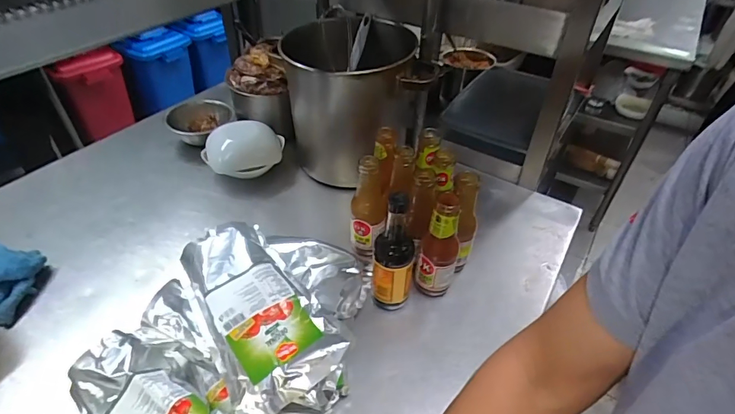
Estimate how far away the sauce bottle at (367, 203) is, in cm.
70.4
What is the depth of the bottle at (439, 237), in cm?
64.0
